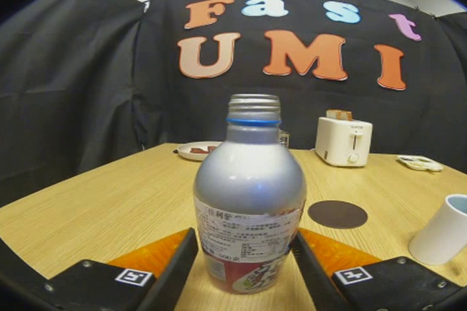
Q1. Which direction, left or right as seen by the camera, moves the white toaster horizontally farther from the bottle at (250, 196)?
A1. right

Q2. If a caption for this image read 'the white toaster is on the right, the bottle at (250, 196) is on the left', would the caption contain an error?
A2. no

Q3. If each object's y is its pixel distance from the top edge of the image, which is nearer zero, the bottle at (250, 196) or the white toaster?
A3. the white toaster

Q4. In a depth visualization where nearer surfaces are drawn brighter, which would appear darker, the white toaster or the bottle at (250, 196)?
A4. the white toaster

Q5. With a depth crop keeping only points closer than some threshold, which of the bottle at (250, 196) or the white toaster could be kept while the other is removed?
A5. the bottle

